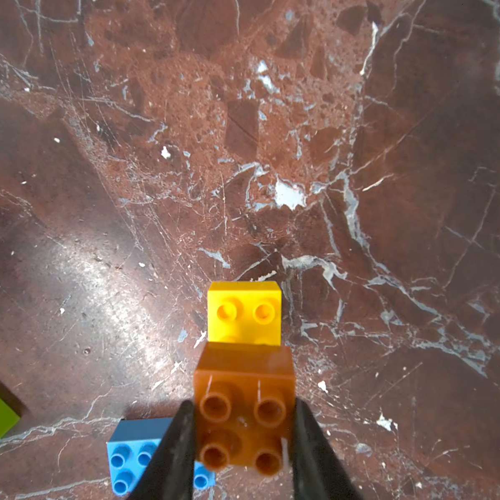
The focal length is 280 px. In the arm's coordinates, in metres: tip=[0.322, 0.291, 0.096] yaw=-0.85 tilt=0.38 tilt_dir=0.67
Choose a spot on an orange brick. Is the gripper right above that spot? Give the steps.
Orange brick: pixel (243, 379)
Going straight down, the gripper lands at: (243, 412)
Offset right in the picture ~ -0.001 m
Offset up in the picture ~ 0.014 m
Picture right, in the arm's axes = (cos(yaw), sin(yaw)) = (cos(-0.85), sin(-0.85)) = (0.660, -0.751)
Picture up, in the arm's axes = (-sin(yaw), cos(yaw)) = (0.751, 0.660)
Move = offset right * picture right + offset up * picture up = -0.001 * (0.660, -0.751) + 0.014 * (0.751, 0.660) = (0.010, 0.010) m
Goal = tip + move = (0.322, 0.291) + (0.010, 0.010) = (0.332, 0.301) m
Distance to move = sqrt(0.010**2 + 0.010**2) = 0.014 m
Lined up (within 0.02 m)? 0.014 < 0.02, so yes
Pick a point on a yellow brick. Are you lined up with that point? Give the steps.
Yellow brick: pixel (243, 303)
Going straight down, the gripper lands at: (243, 412)
Offset right in the picture ~ 0.000 m
Offset up in the picture ~ 0.028 m
Picture right, in the arm's axes = (cos(yaw), sin(yaw)) = (cos(-0.85), sin(-0.85)) = (0.660, -0.751)
Picture up, in the arm's axes = (-sin(yaw), cos(yaw)) = (0.751, 0.660)
Move = offset right * picture right + offset up * picture up = 0.000 * (0.660, -0.751) + 0.028 * (0.751, 0.660) = (0.021, 0.018) m
Goal = tip + move = (0.322, 0.291) + (0.021, 0.018) = (0.343, 0.309) m
Distance to move = sqrt(0.021**2 + 0.018**2) = 0.028 m
Lined up (within 0.02 m)? 0.028 >= 0.02, so no
